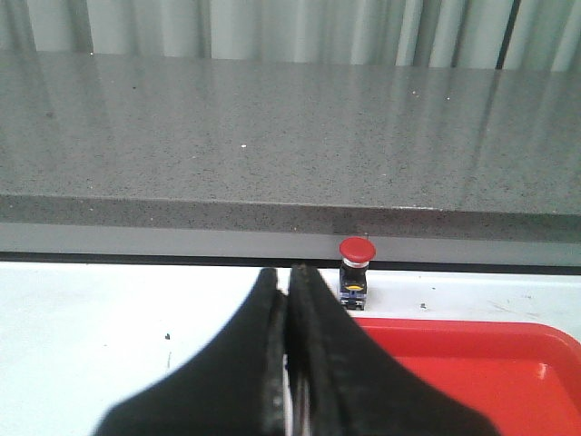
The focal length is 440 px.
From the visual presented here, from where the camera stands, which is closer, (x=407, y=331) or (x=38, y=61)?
(x=407, y=331)

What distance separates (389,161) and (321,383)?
56.7 cm

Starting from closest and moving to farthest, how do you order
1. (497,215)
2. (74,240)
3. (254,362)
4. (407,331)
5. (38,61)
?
1. (254,362)
2. (407,331)
3. (497,215)
4. (74,240)
5. (38,61)

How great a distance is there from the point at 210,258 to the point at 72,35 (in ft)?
2.622

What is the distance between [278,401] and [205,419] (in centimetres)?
1.5

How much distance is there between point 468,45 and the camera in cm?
107.9

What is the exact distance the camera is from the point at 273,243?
55.3 cm

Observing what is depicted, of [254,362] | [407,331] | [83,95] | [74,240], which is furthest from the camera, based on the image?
[83,95]

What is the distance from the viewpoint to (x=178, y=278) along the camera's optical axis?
1.775 feet

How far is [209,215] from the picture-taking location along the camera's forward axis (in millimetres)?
524

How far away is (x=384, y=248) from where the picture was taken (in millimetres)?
547

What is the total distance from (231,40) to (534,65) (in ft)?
2.416

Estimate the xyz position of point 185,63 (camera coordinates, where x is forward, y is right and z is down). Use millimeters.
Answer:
(1045, -247, -315)

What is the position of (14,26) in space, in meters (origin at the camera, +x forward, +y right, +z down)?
(1.062, -0.658, -0.405)

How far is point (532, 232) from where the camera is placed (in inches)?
20.80

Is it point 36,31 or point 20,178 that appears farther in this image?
point 36,31

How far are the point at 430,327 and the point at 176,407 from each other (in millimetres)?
422

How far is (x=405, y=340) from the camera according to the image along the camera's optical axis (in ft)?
1.450

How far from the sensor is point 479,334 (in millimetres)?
439

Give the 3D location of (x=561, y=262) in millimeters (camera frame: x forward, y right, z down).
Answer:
(561, 338, 80)

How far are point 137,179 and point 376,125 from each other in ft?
1.277

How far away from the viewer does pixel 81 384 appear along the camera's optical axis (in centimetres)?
41.3
